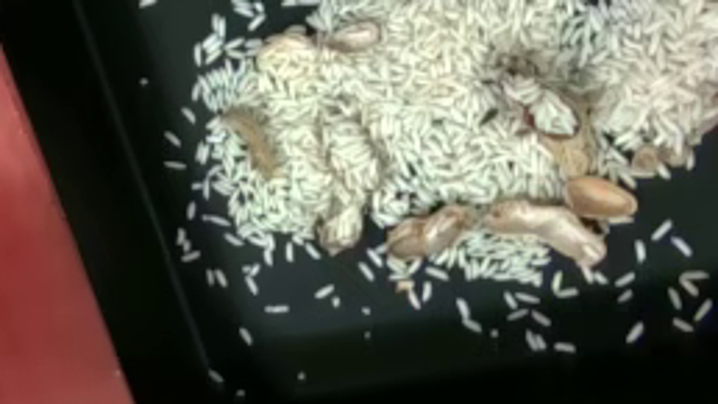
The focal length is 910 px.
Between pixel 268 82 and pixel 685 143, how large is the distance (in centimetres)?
11.6

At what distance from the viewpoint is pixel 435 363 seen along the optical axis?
0.302 meters

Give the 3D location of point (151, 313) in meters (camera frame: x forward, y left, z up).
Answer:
(0.292, 0.068, -0.037)

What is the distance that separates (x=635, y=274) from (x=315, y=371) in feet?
0.333

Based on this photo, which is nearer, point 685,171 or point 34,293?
point 685,171

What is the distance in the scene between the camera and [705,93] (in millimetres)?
266

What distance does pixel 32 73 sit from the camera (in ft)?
0.845

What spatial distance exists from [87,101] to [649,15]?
0.534 ft

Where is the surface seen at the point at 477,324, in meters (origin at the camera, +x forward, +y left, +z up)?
(0.296, -0.034, -0.037)

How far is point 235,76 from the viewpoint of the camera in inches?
10.87

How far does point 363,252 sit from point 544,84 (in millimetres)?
75

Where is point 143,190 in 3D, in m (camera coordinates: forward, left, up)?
(0.292, 0.071, 0.003)

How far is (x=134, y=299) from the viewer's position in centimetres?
28.7

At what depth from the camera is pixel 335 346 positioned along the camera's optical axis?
0.304 metres

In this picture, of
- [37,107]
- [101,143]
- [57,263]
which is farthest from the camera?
[57,263]

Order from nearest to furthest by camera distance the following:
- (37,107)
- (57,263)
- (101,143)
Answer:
(37,107)
(101,143)
(57,263)

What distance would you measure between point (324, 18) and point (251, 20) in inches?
0.86

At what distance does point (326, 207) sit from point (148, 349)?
0.242 ft

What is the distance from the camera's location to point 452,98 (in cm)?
27.1

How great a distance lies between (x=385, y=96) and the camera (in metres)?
0.273

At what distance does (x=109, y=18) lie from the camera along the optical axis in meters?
0.274

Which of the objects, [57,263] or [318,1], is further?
[57,263]

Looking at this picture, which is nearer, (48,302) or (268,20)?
(268,20)
